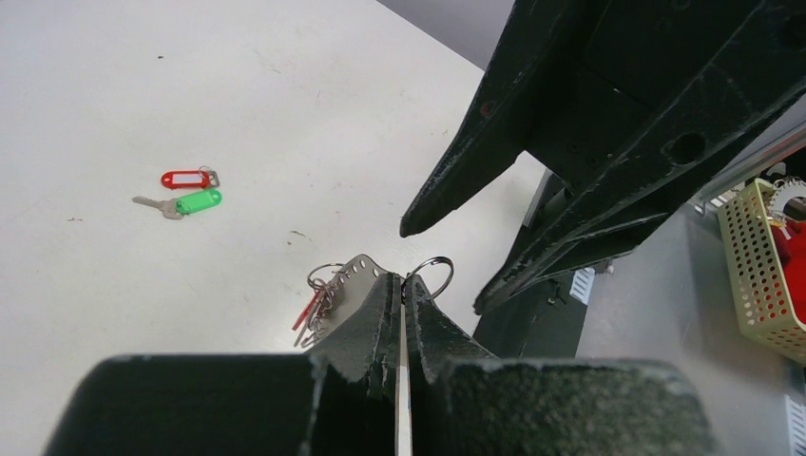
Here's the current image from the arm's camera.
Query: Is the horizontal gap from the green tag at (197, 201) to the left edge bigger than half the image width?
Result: no
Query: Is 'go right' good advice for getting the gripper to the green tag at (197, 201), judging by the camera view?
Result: no
